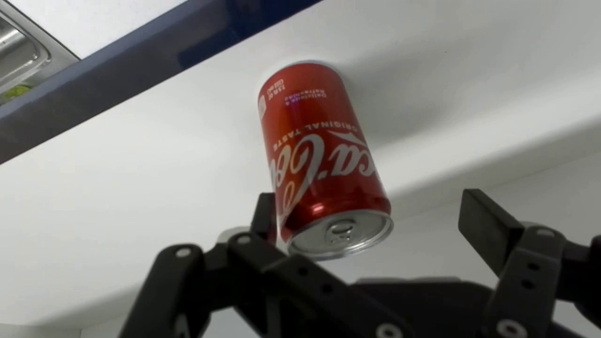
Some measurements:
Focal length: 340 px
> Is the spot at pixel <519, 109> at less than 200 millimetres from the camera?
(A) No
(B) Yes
A
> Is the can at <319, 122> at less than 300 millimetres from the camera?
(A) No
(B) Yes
B
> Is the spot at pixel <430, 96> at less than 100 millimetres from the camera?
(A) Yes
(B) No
B
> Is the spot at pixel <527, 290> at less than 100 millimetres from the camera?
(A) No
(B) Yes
B
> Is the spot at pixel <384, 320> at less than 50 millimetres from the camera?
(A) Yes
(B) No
B
